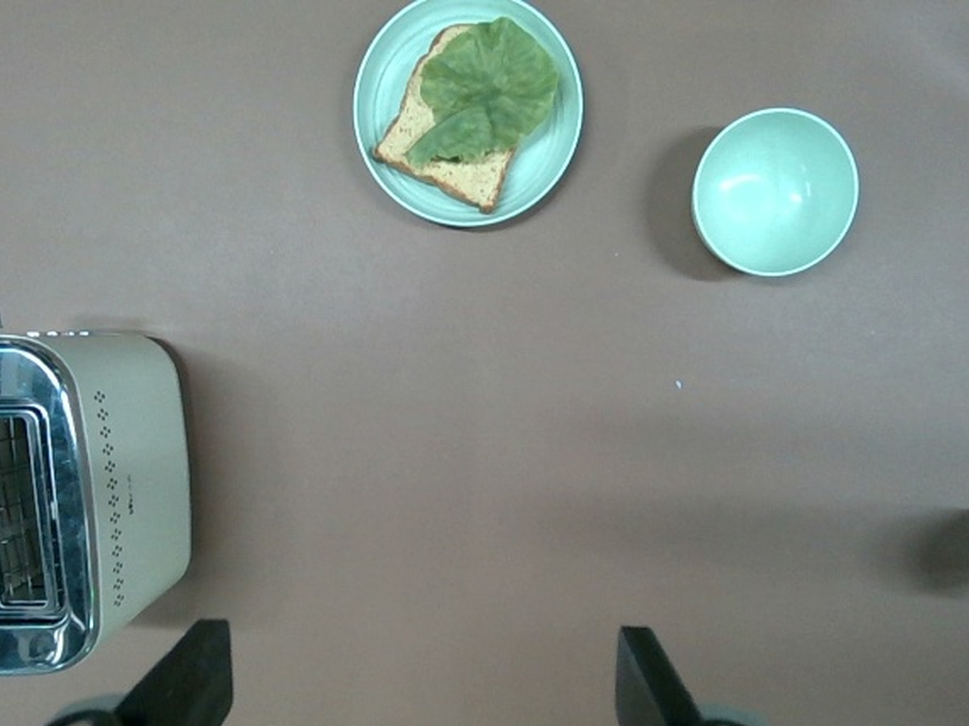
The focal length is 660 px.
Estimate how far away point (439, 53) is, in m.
0.558
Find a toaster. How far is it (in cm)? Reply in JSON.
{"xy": [63, 423], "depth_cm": 45.5}
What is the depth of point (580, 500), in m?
0.626
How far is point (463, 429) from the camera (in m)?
0.621
